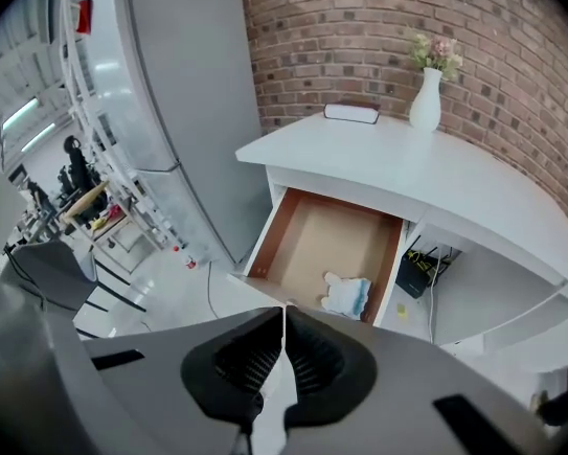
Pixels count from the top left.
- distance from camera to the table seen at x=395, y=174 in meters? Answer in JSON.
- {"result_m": 0.196}
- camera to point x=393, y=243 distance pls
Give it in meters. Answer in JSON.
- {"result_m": 0.314}
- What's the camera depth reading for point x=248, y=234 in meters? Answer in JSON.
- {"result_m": 0.979}
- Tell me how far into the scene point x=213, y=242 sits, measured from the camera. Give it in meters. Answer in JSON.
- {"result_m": 0.738}
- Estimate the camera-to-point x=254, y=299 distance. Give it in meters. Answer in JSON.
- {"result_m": 0.839}
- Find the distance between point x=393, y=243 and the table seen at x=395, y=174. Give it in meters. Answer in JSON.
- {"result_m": 0.183}
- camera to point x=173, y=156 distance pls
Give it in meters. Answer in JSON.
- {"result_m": 0.430}
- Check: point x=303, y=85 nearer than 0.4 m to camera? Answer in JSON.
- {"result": false}
